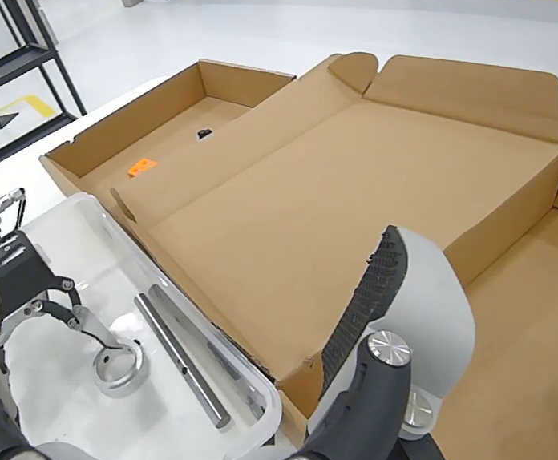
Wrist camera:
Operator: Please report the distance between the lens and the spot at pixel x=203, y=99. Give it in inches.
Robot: The spot at pixel x=203, y=99 sits about 26.6 inches away.
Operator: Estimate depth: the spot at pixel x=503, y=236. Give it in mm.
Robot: Its depth is about 354 millimeters.
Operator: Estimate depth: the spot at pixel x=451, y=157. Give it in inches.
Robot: It's roughly 15.0 inches from the lens.
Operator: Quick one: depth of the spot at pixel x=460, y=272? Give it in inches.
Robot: Estimated at 13.2 inches.
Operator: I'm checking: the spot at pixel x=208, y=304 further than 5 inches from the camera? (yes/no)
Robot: yes
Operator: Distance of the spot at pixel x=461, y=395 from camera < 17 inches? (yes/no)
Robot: yes
